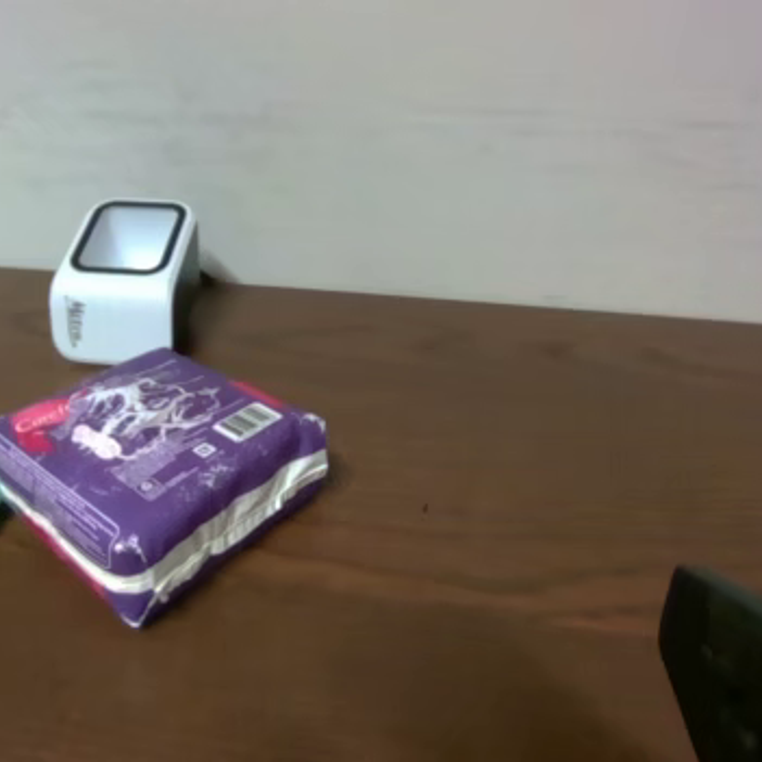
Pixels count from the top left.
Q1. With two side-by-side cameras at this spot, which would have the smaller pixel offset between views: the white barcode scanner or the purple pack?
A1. the white barcode scanner

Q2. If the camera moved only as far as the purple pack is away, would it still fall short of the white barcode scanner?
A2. yes

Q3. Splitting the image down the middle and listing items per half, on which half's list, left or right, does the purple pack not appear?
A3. right

